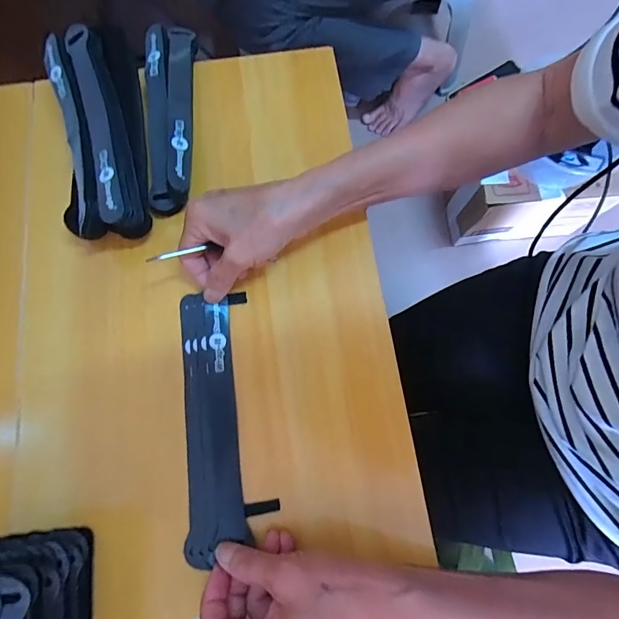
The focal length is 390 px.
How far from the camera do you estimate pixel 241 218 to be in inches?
10.63

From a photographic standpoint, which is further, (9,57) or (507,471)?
(9,57)

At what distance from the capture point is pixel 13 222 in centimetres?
40.6

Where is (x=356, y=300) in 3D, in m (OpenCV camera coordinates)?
(0.039, -0.007, 0.325)

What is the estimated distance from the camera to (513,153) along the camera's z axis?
30.2 cm

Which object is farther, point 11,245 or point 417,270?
point 417,270

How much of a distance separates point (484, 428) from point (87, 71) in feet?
1.763

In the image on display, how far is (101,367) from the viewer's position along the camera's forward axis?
0.306 meters

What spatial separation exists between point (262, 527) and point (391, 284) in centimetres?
68.8

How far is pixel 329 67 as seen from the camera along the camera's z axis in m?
0.384

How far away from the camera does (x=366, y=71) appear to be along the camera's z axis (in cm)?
79.3

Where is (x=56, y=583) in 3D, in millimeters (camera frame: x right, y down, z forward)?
(-154, 167, 238)

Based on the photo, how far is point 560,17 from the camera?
4.055 feet

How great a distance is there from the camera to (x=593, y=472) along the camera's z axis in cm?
34.0

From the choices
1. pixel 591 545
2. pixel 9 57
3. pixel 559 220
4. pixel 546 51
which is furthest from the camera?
pixel 546 51

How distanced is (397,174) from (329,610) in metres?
0.283

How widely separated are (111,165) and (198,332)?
0.489 feet

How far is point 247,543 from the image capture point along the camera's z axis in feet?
0.890

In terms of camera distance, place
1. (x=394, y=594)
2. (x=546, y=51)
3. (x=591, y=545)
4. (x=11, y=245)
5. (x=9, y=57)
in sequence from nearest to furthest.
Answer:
(x=394, y=594), (x=591, y=545), (x=11, y=245), (x=9, y=57), (x=546, y=51)

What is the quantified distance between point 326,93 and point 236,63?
0.092 meters

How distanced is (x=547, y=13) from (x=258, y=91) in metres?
1.351

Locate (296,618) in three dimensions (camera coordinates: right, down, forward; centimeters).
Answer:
(-0.8, 17.5, 22.0)
